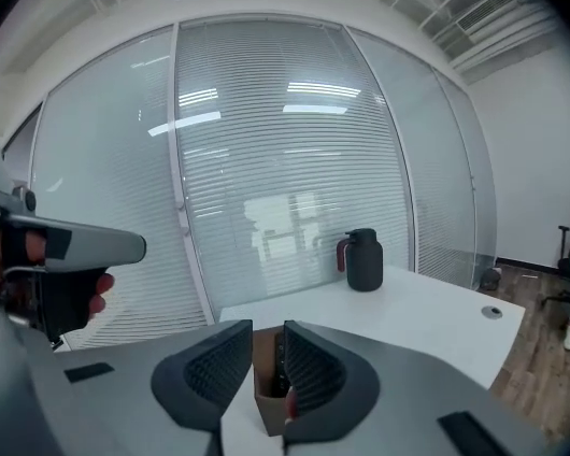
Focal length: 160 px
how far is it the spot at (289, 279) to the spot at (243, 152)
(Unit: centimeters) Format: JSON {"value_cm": 52.9}
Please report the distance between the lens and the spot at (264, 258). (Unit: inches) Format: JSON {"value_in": 23.9}
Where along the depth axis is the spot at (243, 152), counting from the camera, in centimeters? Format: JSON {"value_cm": 58.5}
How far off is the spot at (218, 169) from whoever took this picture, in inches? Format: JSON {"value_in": 22.3}
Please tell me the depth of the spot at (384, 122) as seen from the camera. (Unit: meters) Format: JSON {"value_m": 0.735}
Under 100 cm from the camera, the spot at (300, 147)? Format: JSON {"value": true}
